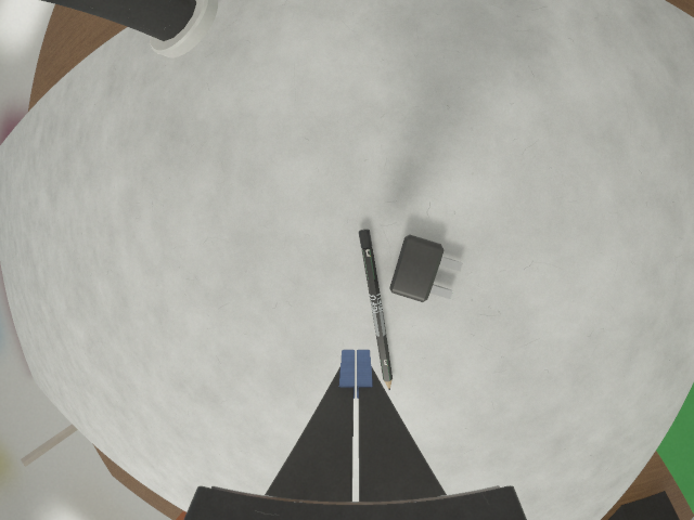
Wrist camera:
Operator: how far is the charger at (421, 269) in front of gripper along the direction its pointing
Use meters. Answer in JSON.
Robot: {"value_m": 0.049}
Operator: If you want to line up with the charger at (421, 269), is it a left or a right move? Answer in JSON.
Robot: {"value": "right"}
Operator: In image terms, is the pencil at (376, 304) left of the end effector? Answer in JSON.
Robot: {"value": false}
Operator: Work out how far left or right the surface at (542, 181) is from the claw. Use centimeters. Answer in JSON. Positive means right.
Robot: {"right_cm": 13.9}
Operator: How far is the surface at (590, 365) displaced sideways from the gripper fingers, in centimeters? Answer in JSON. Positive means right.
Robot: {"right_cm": 21.6}
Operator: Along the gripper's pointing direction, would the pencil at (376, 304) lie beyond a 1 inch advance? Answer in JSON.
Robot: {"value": true}
